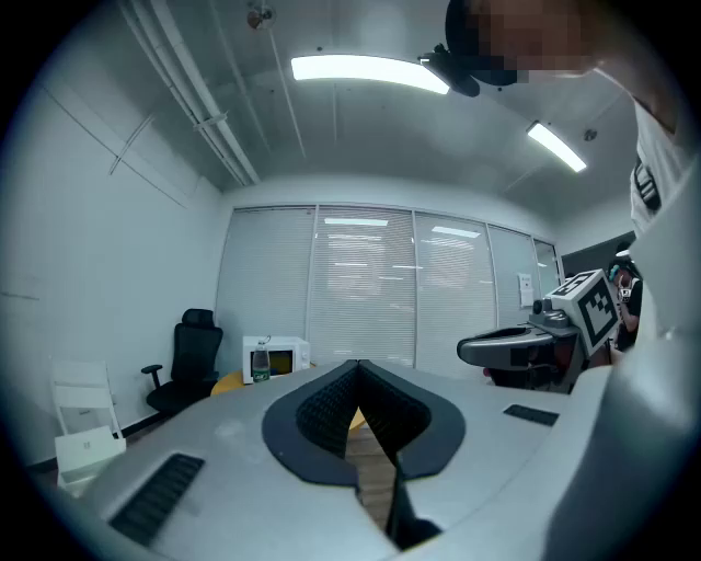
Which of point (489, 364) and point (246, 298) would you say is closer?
point (489, 364)

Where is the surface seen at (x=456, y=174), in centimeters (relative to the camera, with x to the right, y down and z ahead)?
(143.9, -148.0, 186.8)

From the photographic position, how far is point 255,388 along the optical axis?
2.57 inches

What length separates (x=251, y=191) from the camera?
1.74 meters

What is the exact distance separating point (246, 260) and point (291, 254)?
1.721 ft

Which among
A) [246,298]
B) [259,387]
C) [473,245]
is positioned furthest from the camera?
[473,245]

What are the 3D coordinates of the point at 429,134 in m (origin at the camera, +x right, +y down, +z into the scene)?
(1.048, -2.004, 1.707)

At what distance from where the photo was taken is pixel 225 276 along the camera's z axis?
1.58 meters

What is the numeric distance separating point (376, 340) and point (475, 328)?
1177 millimetres

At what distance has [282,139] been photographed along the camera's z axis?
5.908 ft

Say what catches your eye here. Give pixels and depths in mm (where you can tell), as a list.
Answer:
- closed white blinds (362, 285): 1639 mm
- black office chair (192, 356)
- clear plastic bottle (260, 364)

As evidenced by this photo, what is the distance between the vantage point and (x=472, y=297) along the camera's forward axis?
5.451 feet

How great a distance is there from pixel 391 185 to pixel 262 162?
174.8cm

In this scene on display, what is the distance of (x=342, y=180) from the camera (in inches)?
71.22

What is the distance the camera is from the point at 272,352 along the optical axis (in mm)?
926

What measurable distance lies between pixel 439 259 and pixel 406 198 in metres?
0.81

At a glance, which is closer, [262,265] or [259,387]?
[259,387]

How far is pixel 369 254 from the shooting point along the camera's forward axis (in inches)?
66.73
